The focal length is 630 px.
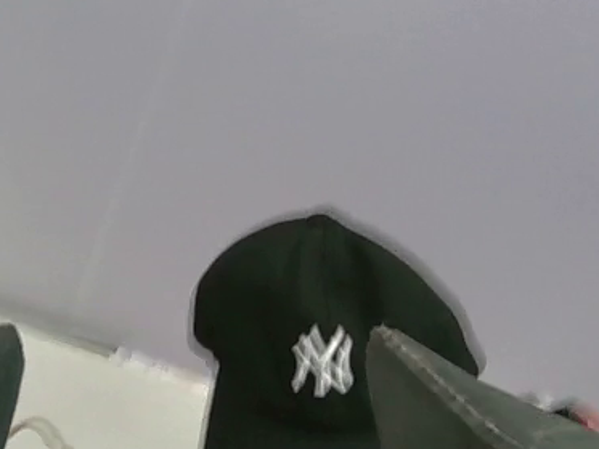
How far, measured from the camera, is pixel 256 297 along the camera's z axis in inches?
14.15

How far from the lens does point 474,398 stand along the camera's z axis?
10.0cm

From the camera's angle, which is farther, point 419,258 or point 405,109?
point 419,258

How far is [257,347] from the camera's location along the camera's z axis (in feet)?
1.16

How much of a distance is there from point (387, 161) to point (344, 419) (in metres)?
0.46

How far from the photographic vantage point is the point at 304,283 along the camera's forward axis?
0.35 meters

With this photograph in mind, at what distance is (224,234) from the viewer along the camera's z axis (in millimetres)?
798

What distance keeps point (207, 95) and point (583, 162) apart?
423 millimetres

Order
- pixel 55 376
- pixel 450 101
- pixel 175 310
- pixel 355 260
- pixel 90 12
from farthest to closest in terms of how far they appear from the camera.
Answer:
1. pixel 175 310
2. pixel 55 376
3. pixel 450 101
4. pixel 90 12
5. pixel 355 260

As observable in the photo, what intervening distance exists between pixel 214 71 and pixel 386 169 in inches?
8.90

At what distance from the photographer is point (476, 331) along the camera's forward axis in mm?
889

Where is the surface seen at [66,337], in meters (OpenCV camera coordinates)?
(-0.327, 0.159, 0.845)

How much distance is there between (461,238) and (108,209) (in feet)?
1.44

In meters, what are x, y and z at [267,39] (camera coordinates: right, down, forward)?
(-0.035, -0.190, 0.663)

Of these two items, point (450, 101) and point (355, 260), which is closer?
point (355, 260)

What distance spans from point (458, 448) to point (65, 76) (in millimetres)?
673

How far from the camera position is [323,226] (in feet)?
1.26

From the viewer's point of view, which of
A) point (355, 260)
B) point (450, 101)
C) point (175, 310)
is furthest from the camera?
point (175, 310)

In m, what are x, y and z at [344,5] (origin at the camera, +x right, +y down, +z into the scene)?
(0.042, -0.215, 0.649)

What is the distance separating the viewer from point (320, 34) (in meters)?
0.66

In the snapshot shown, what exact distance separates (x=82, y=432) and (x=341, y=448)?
1.726ft

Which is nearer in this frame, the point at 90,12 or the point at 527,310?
the point at 90,12

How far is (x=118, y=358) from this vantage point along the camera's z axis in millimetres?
859
